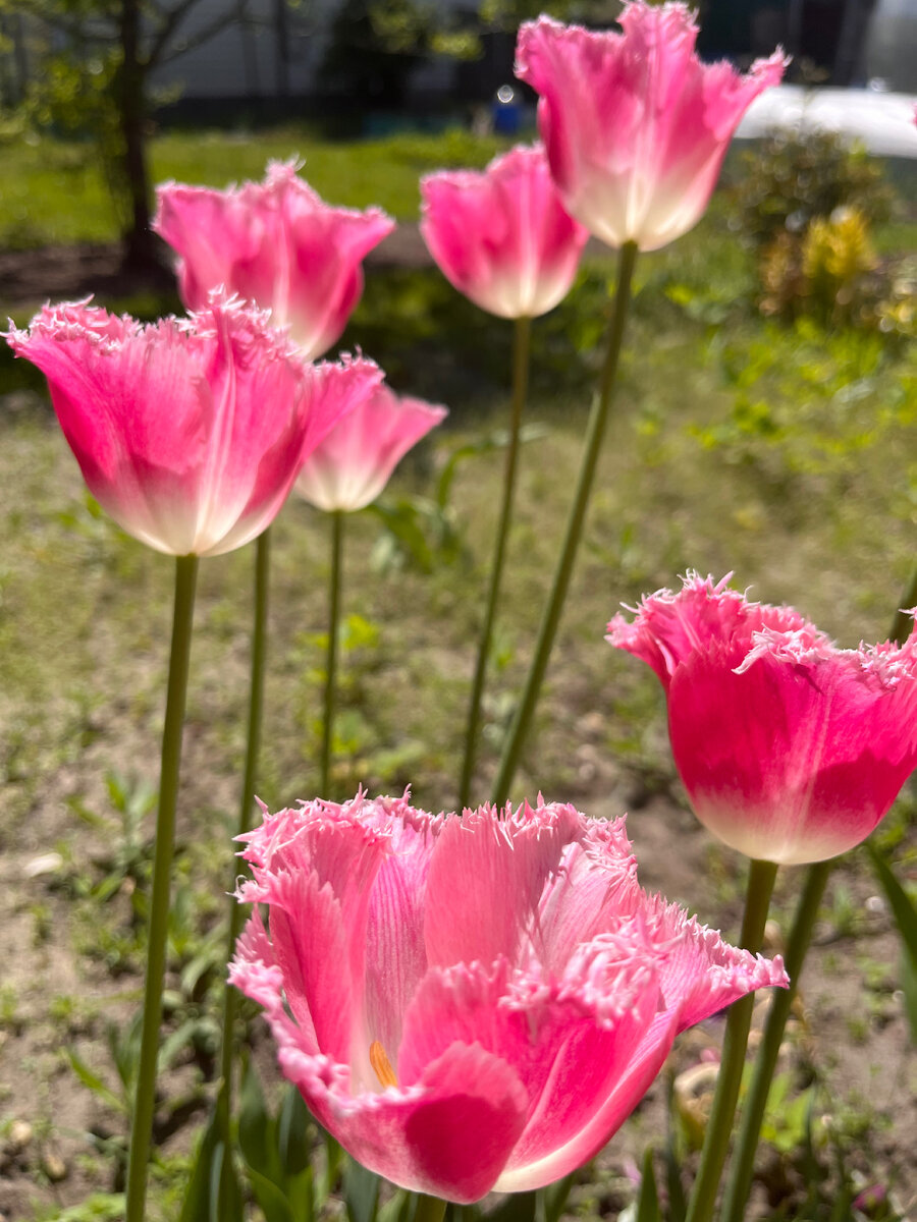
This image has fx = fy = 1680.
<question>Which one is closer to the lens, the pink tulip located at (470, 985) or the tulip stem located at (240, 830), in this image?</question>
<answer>The pink tulip</answer>
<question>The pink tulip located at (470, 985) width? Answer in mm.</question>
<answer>88 mm</answer>
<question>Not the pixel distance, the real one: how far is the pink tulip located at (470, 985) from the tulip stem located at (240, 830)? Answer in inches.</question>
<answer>9.8 in</answer>
